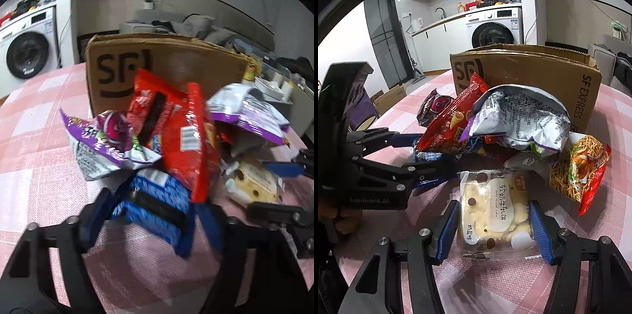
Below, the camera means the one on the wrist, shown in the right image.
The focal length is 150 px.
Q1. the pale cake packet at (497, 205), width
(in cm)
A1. About 5.2 cm across.

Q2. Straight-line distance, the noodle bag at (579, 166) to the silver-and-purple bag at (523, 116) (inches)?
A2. Roughly 2.3 in in a straight line.

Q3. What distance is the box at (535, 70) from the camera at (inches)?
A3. The depth is 5.6 in.

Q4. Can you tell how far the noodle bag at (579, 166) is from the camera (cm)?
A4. 10.2 cm from the camera.

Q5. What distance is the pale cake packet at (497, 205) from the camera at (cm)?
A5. Looks like 10.9 cm.

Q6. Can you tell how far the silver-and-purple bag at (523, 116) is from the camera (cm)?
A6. Maybe 10.6 cm.

